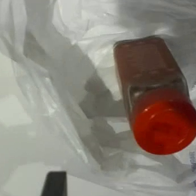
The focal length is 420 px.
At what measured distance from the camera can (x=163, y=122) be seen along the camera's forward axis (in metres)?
0.263

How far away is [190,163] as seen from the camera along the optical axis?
336 mm

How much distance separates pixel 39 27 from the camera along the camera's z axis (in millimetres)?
323

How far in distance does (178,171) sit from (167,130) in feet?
0.249

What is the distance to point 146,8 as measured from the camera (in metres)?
0.334

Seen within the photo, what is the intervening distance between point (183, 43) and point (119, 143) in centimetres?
10.2

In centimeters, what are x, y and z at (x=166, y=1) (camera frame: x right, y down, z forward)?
(5.3, -7.4, 33.2)

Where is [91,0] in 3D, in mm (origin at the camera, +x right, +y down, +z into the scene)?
(-5, -75, 331)

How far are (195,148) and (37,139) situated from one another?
5.80 inches

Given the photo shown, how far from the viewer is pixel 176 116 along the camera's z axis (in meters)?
0.263

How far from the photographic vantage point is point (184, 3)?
1.094ft

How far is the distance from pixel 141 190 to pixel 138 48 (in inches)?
4.39

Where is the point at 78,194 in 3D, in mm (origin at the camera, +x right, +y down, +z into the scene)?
(-20, 101, 436)

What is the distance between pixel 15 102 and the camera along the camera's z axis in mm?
374

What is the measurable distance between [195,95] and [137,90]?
0.105 m

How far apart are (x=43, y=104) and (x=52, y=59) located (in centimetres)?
3.3

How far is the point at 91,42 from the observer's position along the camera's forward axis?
0.346m

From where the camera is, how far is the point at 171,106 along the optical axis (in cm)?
26.2
